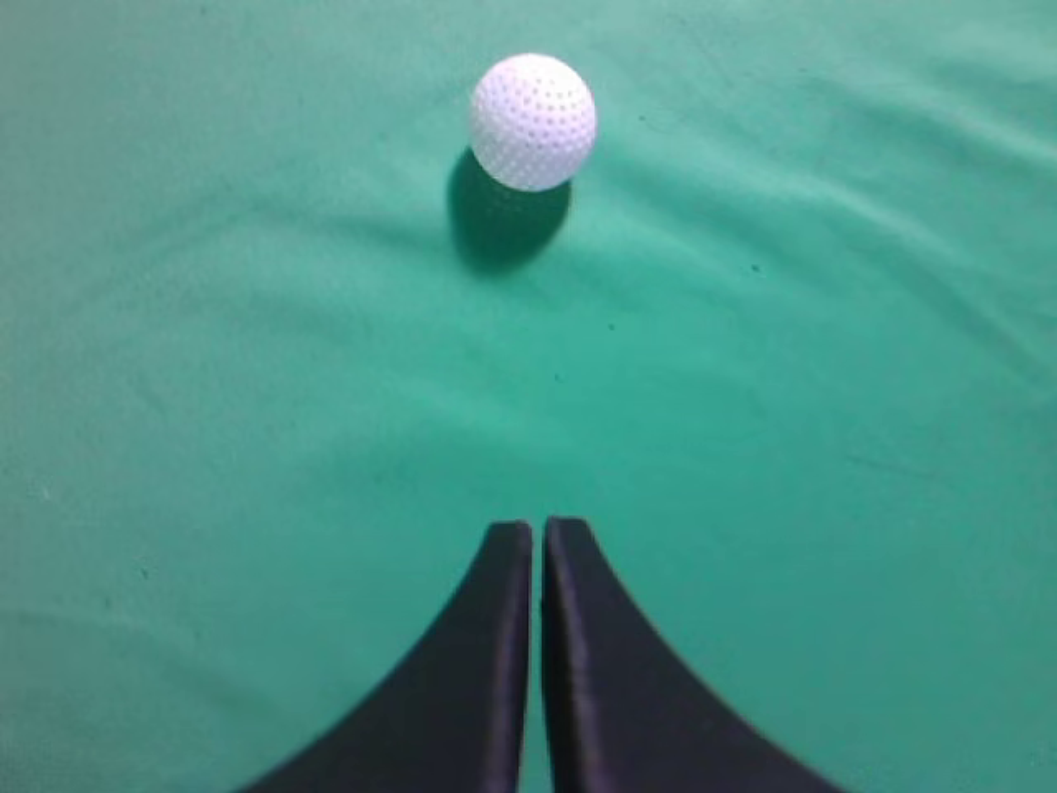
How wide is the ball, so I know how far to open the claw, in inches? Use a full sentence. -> The ball is roughly 1.5 inches across.
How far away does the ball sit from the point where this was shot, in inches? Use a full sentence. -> The distance between the lens and the ball is 9.4 inches.
